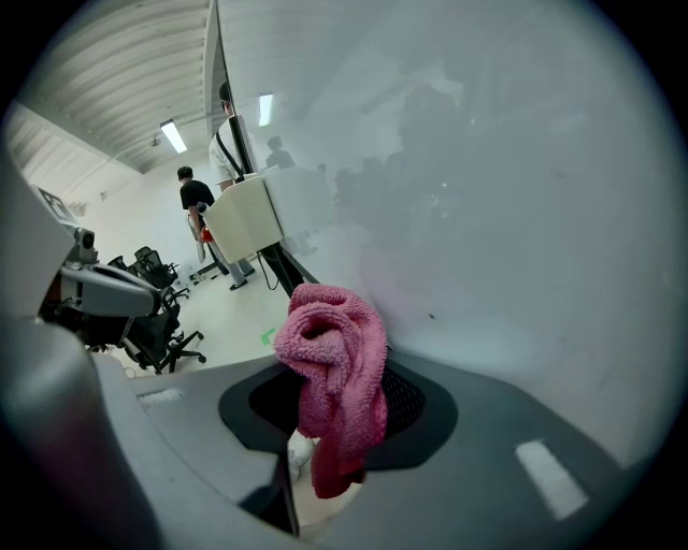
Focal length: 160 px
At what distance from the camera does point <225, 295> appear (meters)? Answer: Maybe 1.948 meters.
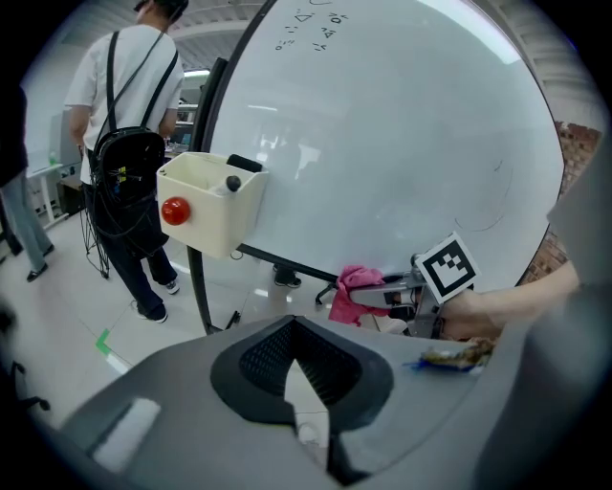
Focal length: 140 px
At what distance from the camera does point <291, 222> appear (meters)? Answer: Maybe 0.230 meters.
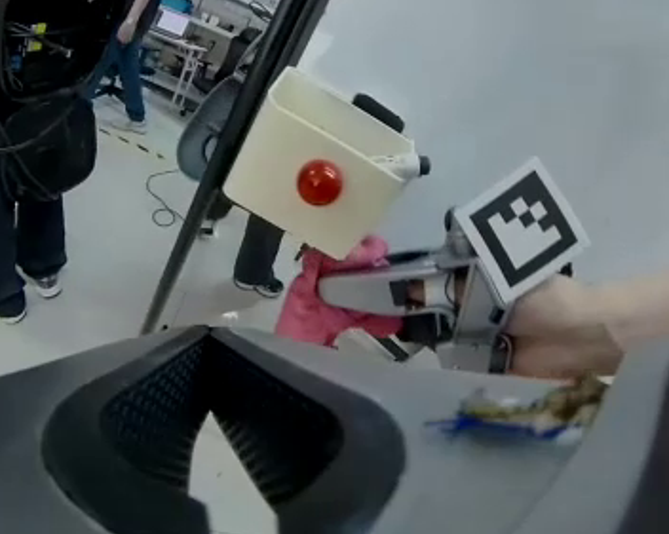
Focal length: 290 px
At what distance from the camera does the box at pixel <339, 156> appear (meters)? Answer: Maybe 0.172 meters.
